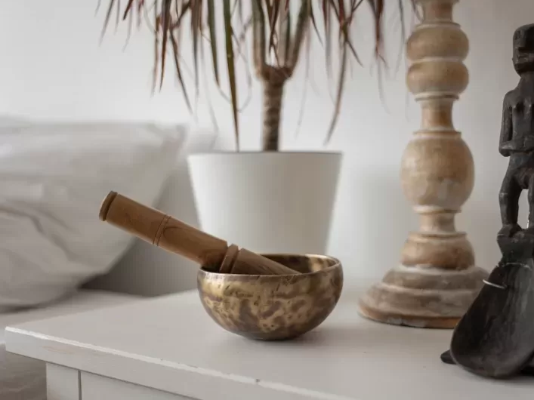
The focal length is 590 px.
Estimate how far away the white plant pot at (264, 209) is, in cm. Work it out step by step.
Endpoints: (193, 198), (335, 198)
True size ≈ 19.1 cm
Apparent size = 335 - 193 = 142 px
Distance from the camera = focal length * true size / apparent size = 590 * 19.1 / 142 = 79.4 cm
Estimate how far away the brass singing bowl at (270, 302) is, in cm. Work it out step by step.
Endpoints: (197, 289), (342, 289)
True size ≈ 12.8 cm
Apparent size = 342 - 197 = 145 px
Distance from the camera = focal length * true size / apparent size = 590 * 12.8 / 145 = 52.1 cm
